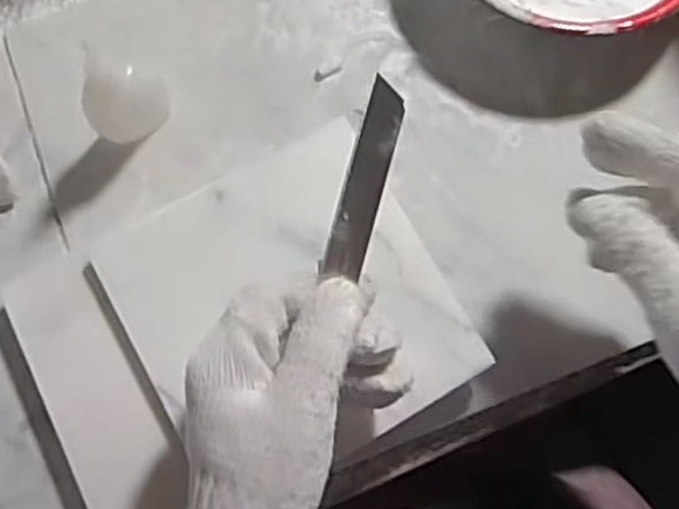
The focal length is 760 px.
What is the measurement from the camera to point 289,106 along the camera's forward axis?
17.40 inches

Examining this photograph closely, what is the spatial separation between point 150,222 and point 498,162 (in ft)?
0.649

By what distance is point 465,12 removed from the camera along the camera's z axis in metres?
0.450

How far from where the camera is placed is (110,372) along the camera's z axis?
1.299 ft

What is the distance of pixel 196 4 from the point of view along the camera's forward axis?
45.1cm

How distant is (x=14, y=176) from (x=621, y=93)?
35.5 cm

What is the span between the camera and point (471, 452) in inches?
18.25

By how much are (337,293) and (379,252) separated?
3.06 inches

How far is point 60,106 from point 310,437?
0.262 metres

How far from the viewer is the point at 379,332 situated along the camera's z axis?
0.333 m

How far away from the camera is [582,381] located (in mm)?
427

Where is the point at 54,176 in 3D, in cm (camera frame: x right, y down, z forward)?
(-16.3, -4.6, 43.9)

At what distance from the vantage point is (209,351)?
12.58 inches

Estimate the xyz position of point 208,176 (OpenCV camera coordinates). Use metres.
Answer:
(-0.073, -0.045, 0.430)

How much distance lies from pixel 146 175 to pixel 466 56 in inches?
7.88

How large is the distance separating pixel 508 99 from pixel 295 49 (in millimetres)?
131

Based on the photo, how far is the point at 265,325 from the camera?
1.051ft

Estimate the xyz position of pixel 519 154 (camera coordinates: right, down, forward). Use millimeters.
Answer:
(105, -59, 436)
